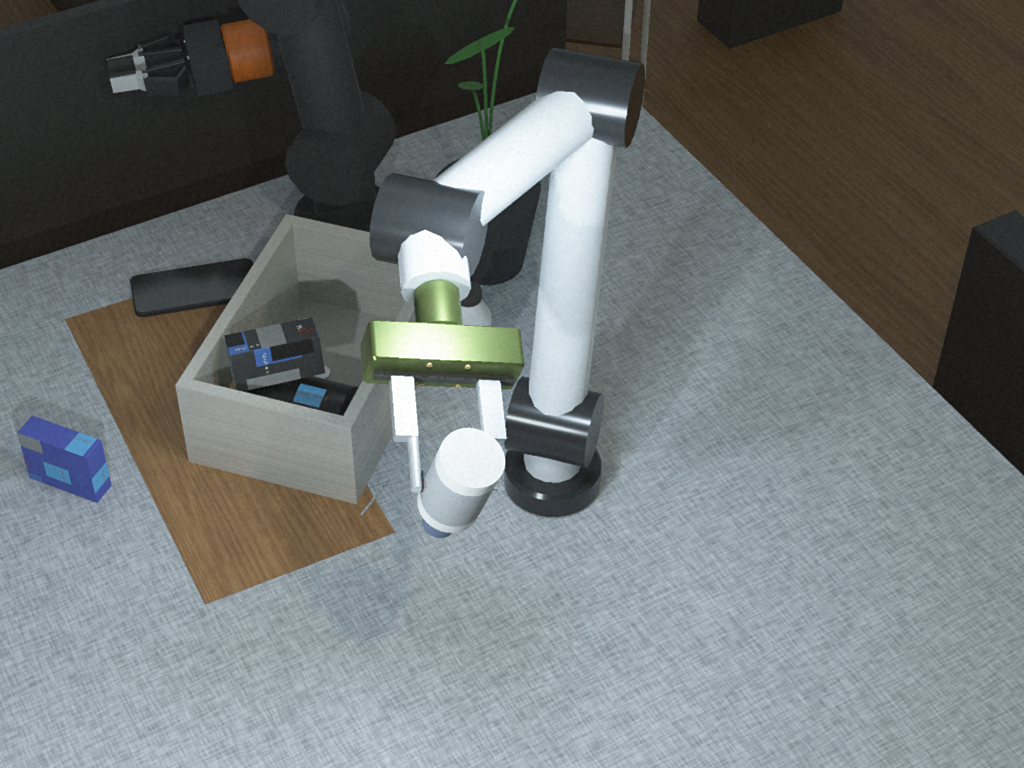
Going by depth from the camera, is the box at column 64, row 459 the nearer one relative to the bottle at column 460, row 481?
no

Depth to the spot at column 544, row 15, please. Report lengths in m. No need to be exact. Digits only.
2.6

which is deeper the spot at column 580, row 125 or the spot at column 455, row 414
spot at column 455, row 414

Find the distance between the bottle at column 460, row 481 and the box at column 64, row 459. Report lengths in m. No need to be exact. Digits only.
0.6

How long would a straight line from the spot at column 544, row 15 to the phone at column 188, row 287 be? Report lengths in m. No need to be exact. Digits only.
0.7

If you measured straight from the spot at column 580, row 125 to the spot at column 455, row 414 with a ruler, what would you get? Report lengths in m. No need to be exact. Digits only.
0.5

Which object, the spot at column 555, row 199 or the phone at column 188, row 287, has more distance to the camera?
phone at column 188, row 287

